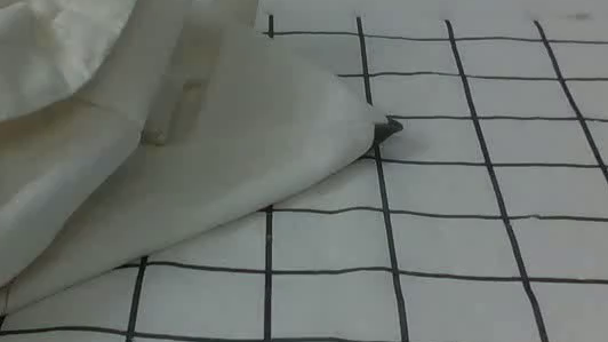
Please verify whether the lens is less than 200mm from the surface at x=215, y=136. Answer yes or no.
no

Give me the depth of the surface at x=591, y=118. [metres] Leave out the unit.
0.458

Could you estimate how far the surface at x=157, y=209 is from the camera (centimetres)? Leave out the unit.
37.5

